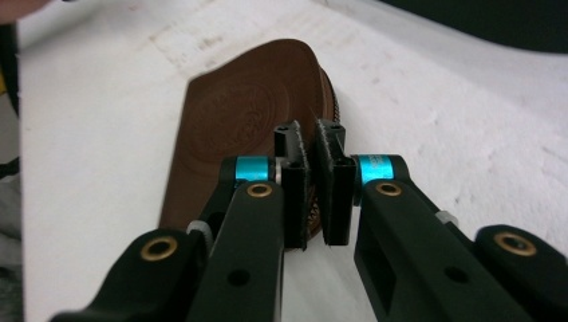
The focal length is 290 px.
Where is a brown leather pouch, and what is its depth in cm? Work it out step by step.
Location: (247, 113)
Opposite edges: (171, 164), (321, 70)
Span in pixels = √((321 − 171)² + (164 − 70)²) = 177 px
Real span ≈ 10.3 cm
Depth = focal length × real span ÷ span in pixels = 290 × 10.3 ÷ 177 = 16.9 cm
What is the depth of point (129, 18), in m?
0.33
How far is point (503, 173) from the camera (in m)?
0.12
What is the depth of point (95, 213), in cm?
17.4
